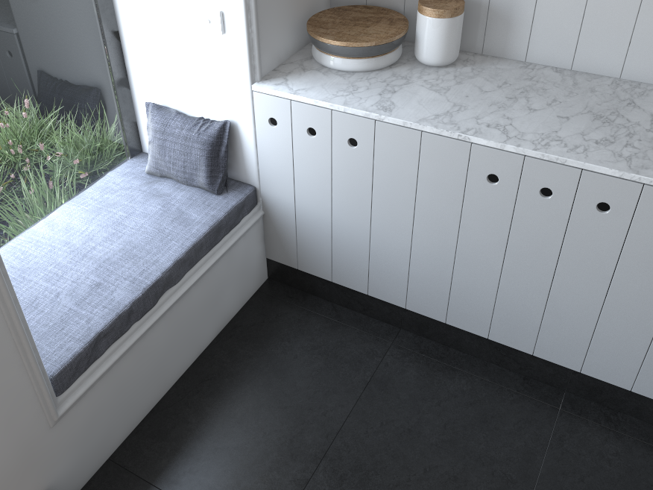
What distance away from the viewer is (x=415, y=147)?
2026mm

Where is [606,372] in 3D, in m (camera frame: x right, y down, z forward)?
(0.89, 0.40, 2.19)

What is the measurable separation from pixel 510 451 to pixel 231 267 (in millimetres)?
1133

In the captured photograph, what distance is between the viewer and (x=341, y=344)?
2486 millimetres

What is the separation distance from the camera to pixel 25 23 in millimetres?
2001

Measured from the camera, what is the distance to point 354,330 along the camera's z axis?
2.54 m

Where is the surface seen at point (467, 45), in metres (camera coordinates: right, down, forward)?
(0.51, -0.72, 2.36)

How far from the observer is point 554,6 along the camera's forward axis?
214 cm

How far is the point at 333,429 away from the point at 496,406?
21.8 inches

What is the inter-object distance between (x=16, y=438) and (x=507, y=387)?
1.56m

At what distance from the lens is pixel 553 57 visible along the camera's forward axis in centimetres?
224

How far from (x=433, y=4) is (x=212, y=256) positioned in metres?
1.14

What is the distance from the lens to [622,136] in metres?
1.90

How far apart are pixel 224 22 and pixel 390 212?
2.74 feet

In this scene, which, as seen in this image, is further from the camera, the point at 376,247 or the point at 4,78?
the point at 376,247

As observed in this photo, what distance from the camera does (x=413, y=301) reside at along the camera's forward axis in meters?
2.42

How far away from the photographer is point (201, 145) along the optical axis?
2346 millimetres

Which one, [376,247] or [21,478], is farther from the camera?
[376,247]

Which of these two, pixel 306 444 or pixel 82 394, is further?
pixel 306 444

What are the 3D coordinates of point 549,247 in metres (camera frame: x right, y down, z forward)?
(0.66, 0.01, 2.01)

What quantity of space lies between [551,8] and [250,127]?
1076 mm

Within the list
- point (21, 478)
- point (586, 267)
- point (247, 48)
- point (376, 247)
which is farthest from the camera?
point (376, 247)

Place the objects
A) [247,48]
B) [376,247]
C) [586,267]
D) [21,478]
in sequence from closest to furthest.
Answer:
[21,478], [586,267], [247,48], [376,247]
